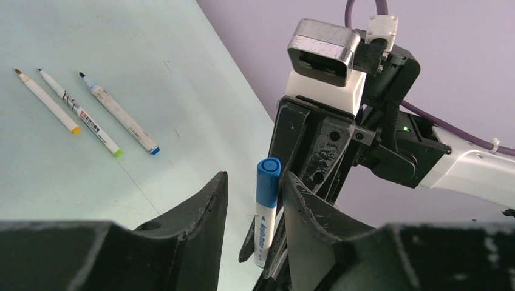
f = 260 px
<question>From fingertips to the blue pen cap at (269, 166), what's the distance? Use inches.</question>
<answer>0.8</answer>
